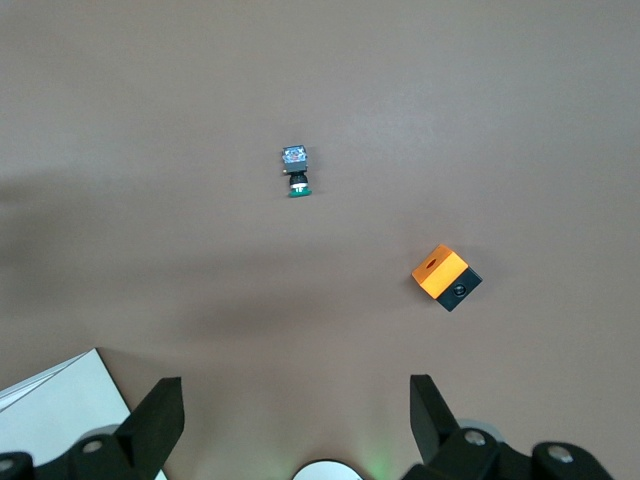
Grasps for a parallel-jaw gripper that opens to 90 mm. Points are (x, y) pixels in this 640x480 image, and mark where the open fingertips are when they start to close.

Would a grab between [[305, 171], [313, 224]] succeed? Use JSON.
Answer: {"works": false, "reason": "finger_hits_object"}

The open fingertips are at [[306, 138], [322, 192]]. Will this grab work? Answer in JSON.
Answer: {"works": false, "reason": "slips"}

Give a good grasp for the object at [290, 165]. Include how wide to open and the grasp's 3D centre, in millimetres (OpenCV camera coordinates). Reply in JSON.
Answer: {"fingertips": [[281, 172], [314, 169]], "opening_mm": 55, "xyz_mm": [-40, -116, 637]}

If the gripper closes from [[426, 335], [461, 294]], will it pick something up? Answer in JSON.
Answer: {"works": false, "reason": "finger_hits_object"}

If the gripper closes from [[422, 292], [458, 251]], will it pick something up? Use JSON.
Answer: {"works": true}

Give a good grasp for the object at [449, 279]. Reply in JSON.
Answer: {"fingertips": [[426, 296], [465, 257]]}

